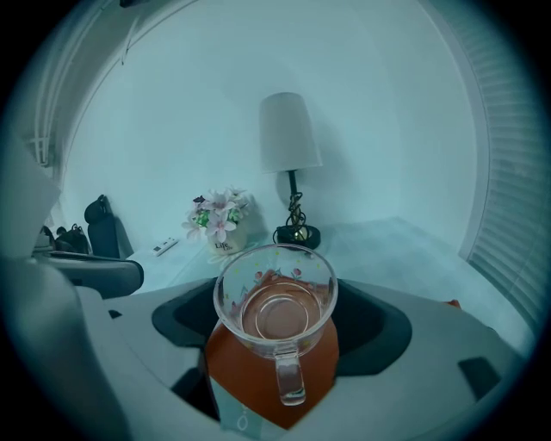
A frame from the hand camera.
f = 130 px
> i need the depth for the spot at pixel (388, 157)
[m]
0.337 metres.
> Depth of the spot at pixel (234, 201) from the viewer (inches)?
13.1 inches.
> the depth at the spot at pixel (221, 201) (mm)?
310 millimetres.
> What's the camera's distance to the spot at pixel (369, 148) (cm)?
33.7 centimetres.
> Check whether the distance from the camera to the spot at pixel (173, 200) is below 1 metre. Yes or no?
Yes.
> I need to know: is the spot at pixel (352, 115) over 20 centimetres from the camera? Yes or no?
Yes.
